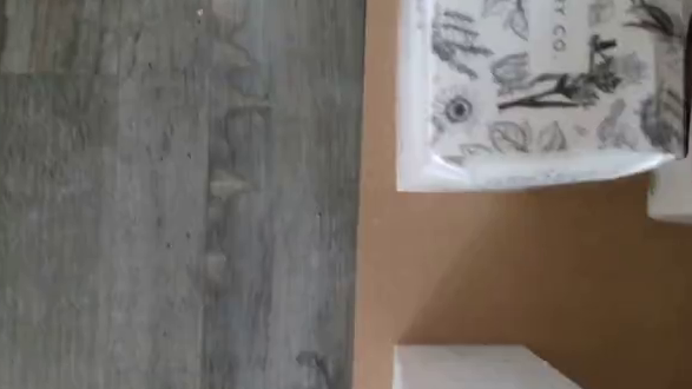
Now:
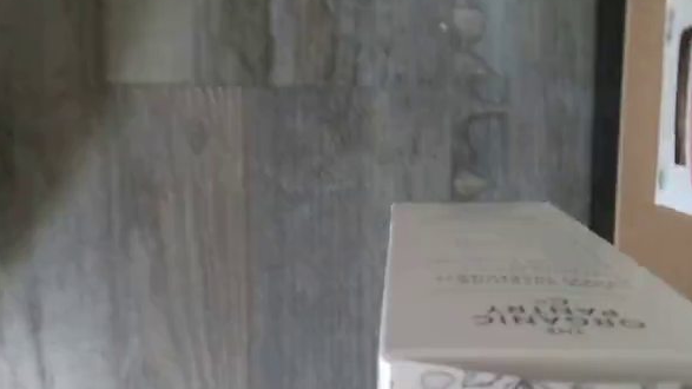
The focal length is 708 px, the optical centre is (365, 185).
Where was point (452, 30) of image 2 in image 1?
[210, 16]
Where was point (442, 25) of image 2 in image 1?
[199, 11]
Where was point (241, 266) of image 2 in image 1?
out of view
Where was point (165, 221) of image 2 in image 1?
out of view
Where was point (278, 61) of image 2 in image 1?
[12, 45]
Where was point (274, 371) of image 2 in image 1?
out of view
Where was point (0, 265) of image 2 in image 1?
out of view
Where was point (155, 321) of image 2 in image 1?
out of view
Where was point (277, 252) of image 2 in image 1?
out of view
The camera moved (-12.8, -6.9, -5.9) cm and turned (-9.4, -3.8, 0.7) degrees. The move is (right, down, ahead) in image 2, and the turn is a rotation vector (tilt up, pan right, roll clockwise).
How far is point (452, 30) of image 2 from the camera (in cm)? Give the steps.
Match in image 1: (210, 16)
Lens distortion: small
Corrected for the turn = (210, 16) rotated by (9.4, 3.8, -0.7) degrees = (249, -108)
Shift in x = 249 − 452 = -203 px
Pixels from centre = 249 − 365 = -116 px
Depth = (focal length × move right − pixels from centre × move ahead) ÷ shift = (708 × (-12.8) − (-116) × (-5.9)) ÷ (-203) = (-9062.4 − 684.4) ÷ (-203) = -9746.8 ÷ (-203) = 48.0 cm
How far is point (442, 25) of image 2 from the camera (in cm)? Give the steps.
Match in image 1: (199, 11)
Lens distortion: small
Corrected for the turn = (199, 11) rotated by (9.4, 3.8, -0.7) degrees = (237, -113)
Shift in x = 237 − 442 = -205 px
Pixels from centre = 237 − 365 = -128 px
Depth = (focal length × move right − pixels from centre × move ahead) ÷ shift = (708 × (-12.8) − (-128) × (-5.9)) ÷ (-205) = (-9062.4 − 755.2) ÷ (-205) = -9817.6 ÷ (-205) = 47.9 cm
